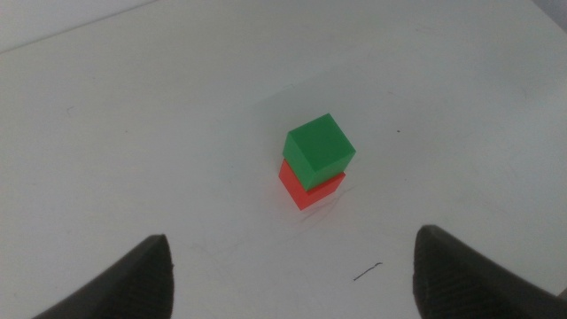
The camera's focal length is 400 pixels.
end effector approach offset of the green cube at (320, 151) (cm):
26
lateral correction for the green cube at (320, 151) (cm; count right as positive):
3
